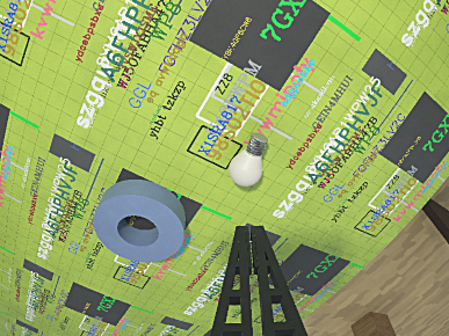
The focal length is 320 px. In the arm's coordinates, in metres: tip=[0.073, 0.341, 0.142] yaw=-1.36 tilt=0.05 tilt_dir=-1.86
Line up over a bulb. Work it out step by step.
Bulb: at (248, 161)
Spot straight below the gripper: (235, 139)
Gap right in the picture ≈ 0.008 m
Gap up in the picture ≈ -0.007 m
Picture right, in the arm's axes = (cos(yaw), sin(yaw)) = (cos(-1.36), sin(-1.36)) = (0.209, -0.978)
Picture up, in the arm's axes = (-sin(yaw), cos(yaw)) = (0.978, 0.209)
Move = gap right · picture right + gap up · picture up = 0.008 · (0.209, -0.978) + (-0.007) · (0.978, 0.209) = (-0.005, -0.009) m
Goal = tip + move = (0.073, 0.341) + (-0.005, -0.009) = (0.068, 0.332) m
Length of the move = √((-0.005)² + (-0.009)²) = 0.010 m
Lined up before the move (within 0.02 m)? 0.010 < 0.02, so yes
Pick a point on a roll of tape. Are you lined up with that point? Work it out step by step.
Roll of tape: at (140, 204)
Spot straight below the gripper: (235, 139)
Gap right in the picture ≈ -0.067 m
Gap up in the picture ≈ -0.040 m
Picture right, in the arm's axes = (cos(yaw), sin(yaw)) = (cos(-1.36), sin(-1.36)) = (0.209, -0.978)
Picture up, in the arm's axes = (-sin(yaw), cos(yaw)) = (0.978, 0.209)
Move = gap right · picture right + gap up · picture up = -0.067 · (0.209, -0.978) + (-0.040) · (0.978, 0.209) = (-0.053, 0.057) m
Goal = tip + move = (0.073, 0.341) + (-0.053, 0.057) = (0.020, 0.398) m
Length of the move = √((-0.053)² + 0.057²) = 0.078 m
Lined up (within 0.02 m)? 0.078 ≥ 0.02, so no
